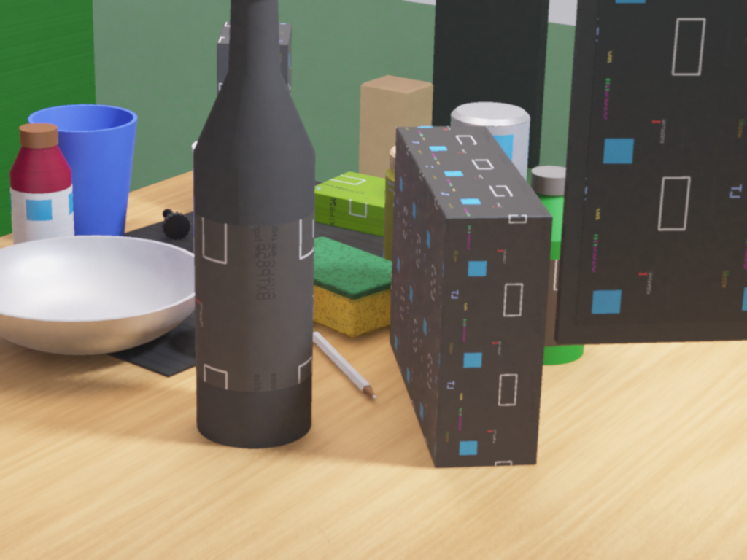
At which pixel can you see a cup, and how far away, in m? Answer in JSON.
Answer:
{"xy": [95, 162], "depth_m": 1.365}

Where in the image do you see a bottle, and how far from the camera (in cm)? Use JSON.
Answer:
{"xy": [40, 187], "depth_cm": 130.6}

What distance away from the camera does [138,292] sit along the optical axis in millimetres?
1271

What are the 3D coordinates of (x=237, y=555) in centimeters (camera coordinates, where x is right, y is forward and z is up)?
(-7.6, 92.6, -15.5)

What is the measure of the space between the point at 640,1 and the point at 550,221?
0.203 meters

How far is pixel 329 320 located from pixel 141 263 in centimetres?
16.0

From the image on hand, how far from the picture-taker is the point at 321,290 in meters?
1.239

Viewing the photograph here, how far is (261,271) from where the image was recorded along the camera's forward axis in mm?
1012

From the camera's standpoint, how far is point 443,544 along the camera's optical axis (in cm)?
94.4

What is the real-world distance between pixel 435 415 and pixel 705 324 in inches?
8.35

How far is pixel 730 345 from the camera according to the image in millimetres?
1238

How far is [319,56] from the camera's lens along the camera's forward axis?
5.558 metres

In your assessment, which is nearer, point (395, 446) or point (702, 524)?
point (702, 524)

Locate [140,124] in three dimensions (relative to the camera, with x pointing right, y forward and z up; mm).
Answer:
(-661, 4674, 441)

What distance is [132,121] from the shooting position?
1385mm

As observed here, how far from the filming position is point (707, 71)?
0.830 m

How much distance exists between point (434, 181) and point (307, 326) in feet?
0.400

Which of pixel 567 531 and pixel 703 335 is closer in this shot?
pixel 703 335

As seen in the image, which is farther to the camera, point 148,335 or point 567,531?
point 148,335
